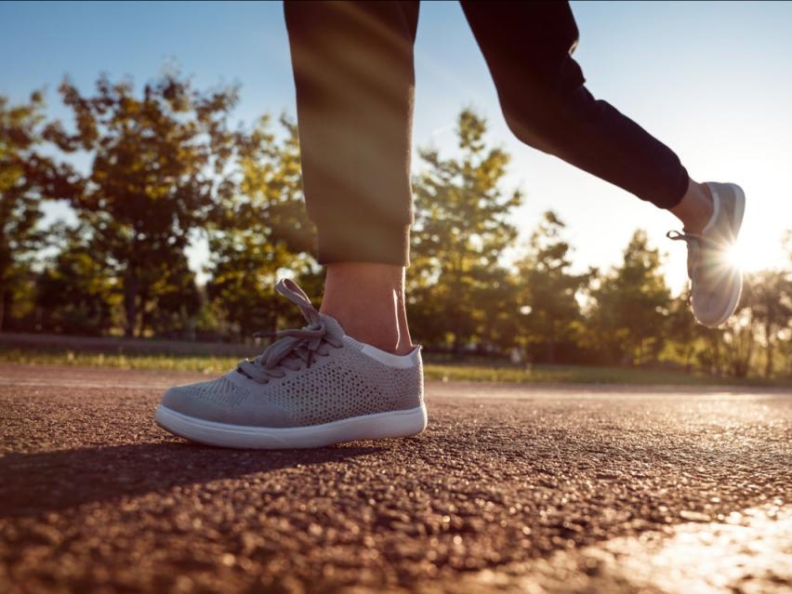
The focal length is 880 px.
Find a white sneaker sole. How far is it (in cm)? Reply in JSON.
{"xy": [295, 433], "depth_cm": 82.1}
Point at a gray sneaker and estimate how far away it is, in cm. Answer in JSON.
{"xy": [302, 392], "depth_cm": 84.3}
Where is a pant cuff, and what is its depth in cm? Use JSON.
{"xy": [362, 242], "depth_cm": 90.2}
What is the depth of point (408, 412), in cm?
89.3
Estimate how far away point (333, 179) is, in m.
0.908
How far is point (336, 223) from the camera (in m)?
0.905
